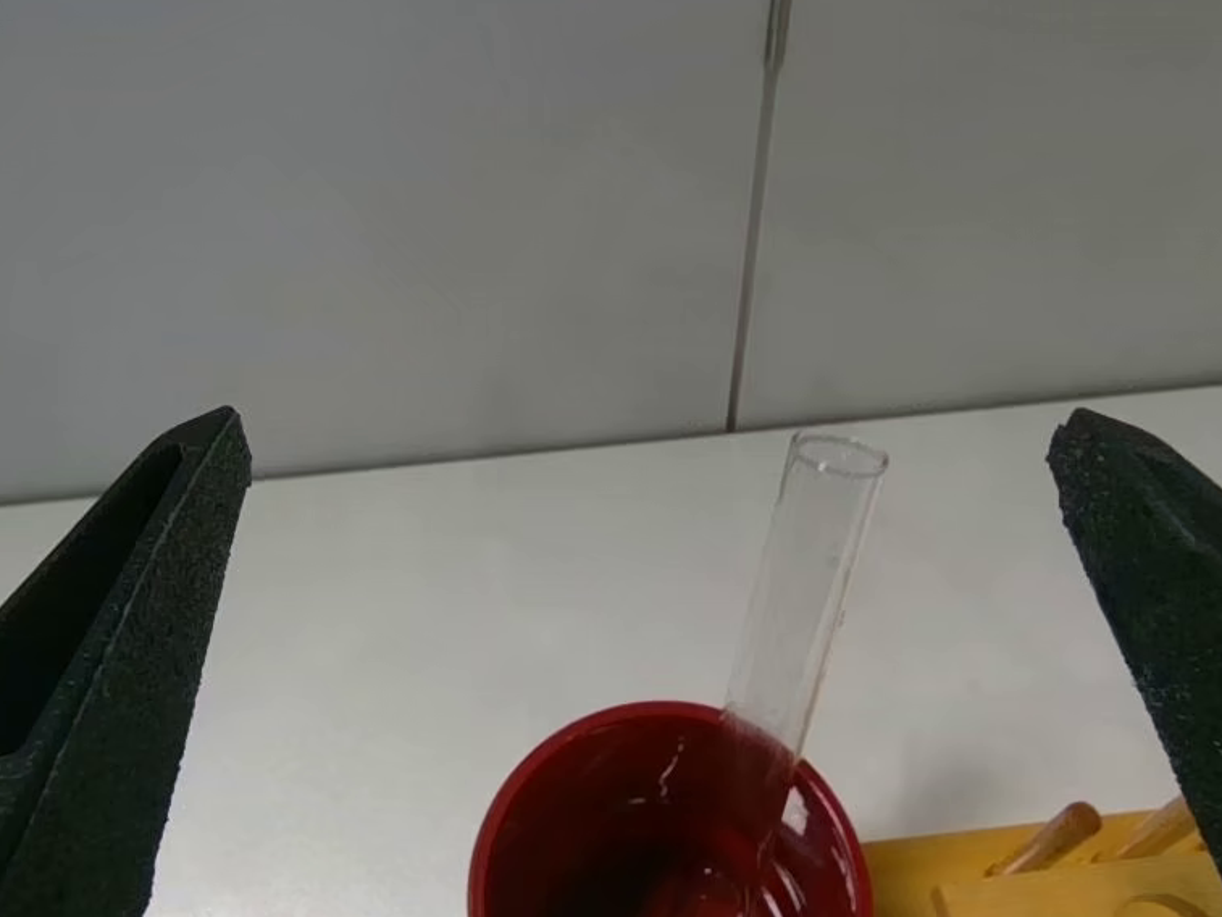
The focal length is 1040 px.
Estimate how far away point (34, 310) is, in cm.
32.5
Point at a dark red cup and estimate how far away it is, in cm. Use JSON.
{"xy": [635, 903], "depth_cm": 29.3}
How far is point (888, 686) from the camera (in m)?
0.334
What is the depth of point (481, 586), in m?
0.368
